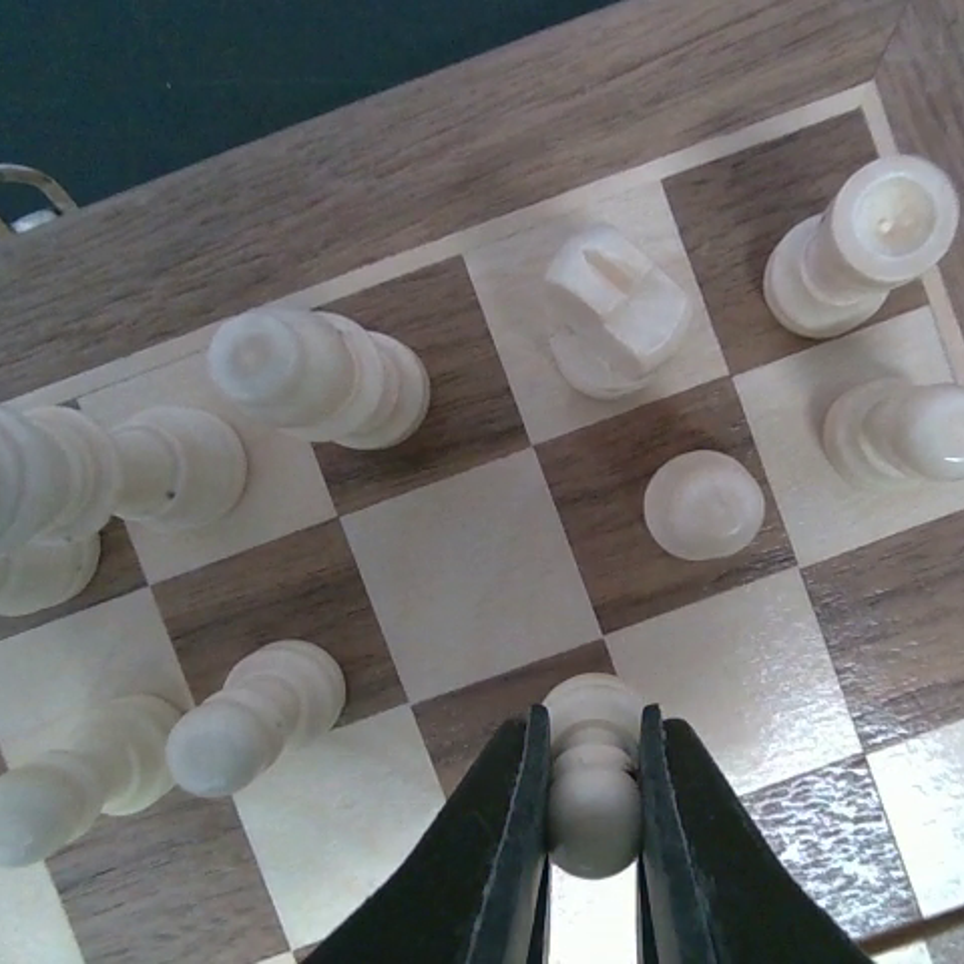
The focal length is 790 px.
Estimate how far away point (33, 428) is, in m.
0.07
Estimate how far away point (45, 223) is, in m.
0.11
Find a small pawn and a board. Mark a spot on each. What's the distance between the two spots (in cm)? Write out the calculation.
Small pawn: pixel (280, 701), depth ≈ 10.3 cm
Board: pixel (940, 687), depth ≈ 11.6 cm
Gap across the image ≈ 9.2 cm
Depth gap = 11.6 - 10.3 = 1.3 cm
Distance = √(gap across the image² + depth gap²) = √(9.2² + 1.3²) = 9.3 cm
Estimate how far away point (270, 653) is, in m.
0.11
